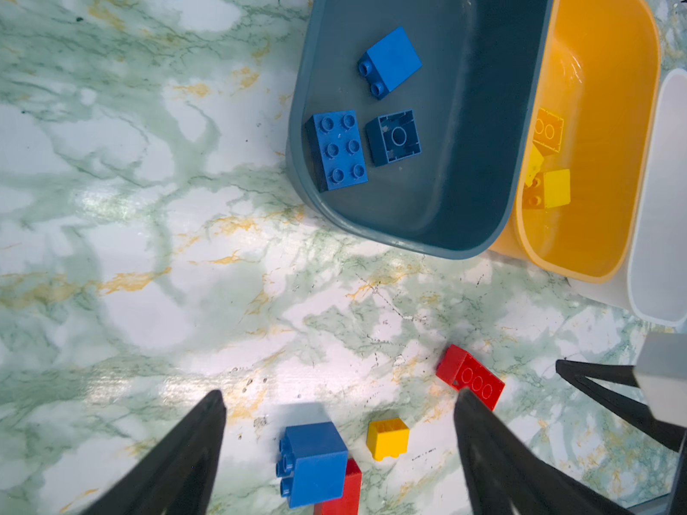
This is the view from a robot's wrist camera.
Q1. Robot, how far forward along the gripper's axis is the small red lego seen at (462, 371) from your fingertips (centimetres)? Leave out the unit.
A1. 11.9

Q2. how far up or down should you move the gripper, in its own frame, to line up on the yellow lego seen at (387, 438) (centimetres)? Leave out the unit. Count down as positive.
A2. 15.6

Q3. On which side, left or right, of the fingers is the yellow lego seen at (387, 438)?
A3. right

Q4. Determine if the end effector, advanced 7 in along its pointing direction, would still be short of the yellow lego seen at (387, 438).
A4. no

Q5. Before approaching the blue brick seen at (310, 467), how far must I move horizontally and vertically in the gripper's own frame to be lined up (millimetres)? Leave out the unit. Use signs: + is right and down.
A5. (-17, 127)

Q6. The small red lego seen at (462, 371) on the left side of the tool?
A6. no

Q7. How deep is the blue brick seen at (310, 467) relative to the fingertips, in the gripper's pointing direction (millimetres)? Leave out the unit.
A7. 48

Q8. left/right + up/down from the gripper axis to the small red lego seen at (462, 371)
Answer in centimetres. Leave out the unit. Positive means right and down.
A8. (11.4, 12.6)

